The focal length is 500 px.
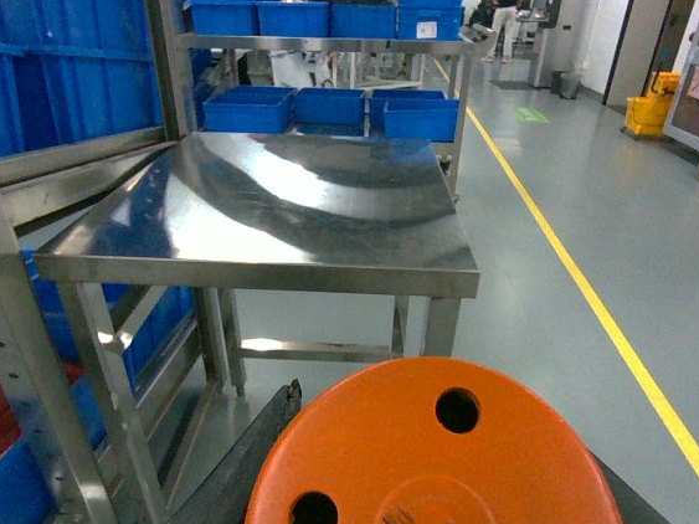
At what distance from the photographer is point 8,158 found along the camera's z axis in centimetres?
65.3

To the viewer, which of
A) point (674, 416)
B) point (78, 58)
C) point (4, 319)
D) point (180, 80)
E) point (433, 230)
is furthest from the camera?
point (674, 416)

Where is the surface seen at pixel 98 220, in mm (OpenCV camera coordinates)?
(-355, -59, 705)

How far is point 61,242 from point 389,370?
678mm

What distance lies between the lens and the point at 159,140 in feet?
3.606

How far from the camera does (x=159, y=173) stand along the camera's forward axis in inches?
35.56

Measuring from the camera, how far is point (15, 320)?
574 millimetres

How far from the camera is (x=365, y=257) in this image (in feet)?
2.077

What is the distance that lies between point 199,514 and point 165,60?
1.128 meters

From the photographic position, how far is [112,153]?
0.905 metres

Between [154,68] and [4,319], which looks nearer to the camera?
[4,319]

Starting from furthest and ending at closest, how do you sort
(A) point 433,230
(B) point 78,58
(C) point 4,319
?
(B) point 78,58, (A) point 433,230, (C) point 4,319

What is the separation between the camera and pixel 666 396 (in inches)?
61.38

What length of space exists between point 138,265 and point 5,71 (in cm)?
39.4

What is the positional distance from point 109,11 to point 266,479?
109.6 cm

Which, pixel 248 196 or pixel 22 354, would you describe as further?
pixel 248 196

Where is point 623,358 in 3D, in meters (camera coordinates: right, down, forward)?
(0.959, 0.338, 1.732)

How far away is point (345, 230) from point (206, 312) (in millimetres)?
746

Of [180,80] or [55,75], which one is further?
[180,80]

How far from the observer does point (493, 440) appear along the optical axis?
0.212 ft

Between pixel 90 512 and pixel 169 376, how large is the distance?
0.475 metres

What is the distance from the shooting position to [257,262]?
61.4 cm

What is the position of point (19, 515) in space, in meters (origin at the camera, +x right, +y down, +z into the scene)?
(-0.475, 0.366, 0.694)
